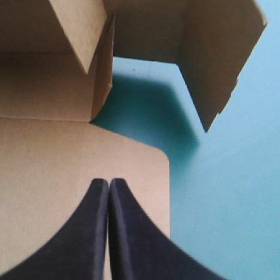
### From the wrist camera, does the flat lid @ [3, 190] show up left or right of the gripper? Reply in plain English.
The answer is left.

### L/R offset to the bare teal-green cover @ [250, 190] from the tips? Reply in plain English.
Looks like 14.9 cm right.

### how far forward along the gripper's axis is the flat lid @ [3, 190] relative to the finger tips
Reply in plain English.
Approximately 16.7 cm.

